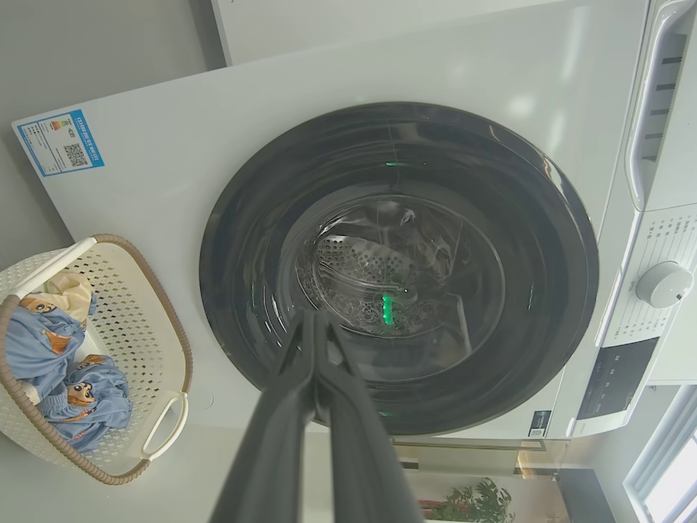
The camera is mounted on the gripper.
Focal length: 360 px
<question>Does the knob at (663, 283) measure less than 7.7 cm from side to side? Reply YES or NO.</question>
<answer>YES</answer>
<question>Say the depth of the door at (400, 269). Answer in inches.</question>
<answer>I'd estimate 19.9 in.</answer>
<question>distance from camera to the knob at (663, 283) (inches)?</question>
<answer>I'd estimate 15.3 in.</answer>
